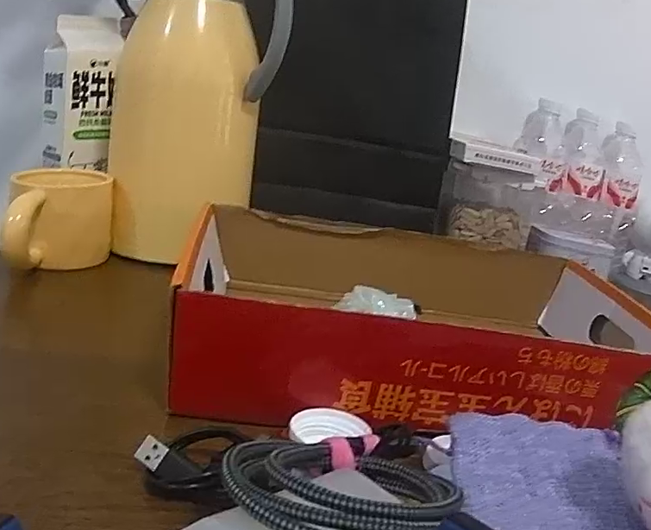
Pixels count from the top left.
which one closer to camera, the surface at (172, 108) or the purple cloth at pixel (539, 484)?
purple cloth at pixel (539, 484)
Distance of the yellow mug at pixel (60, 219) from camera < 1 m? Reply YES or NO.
YES
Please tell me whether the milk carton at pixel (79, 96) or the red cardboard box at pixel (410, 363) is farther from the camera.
milk carton
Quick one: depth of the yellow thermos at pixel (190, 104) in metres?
0.546
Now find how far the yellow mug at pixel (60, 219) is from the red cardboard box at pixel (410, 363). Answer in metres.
0.338
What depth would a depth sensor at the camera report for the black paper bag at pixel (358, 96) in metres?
0.710
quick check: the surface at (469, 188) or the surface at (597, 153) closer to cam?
surface at (469, 188)
